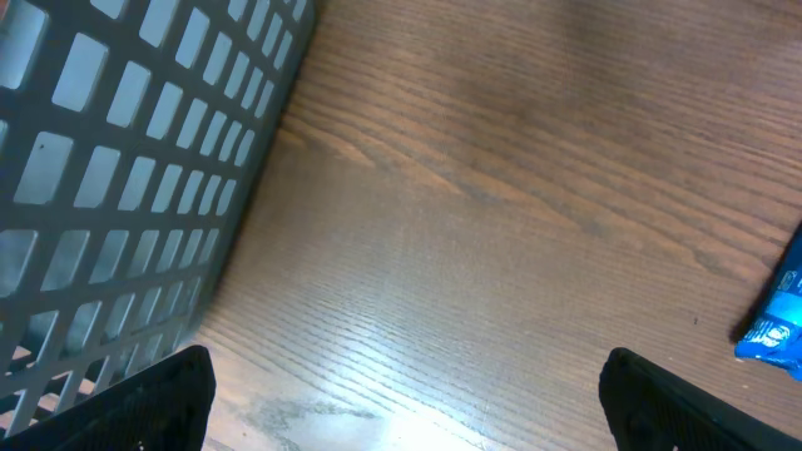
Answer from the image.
gap fingertips the blue packet at x=770, y=343	0.30 meters
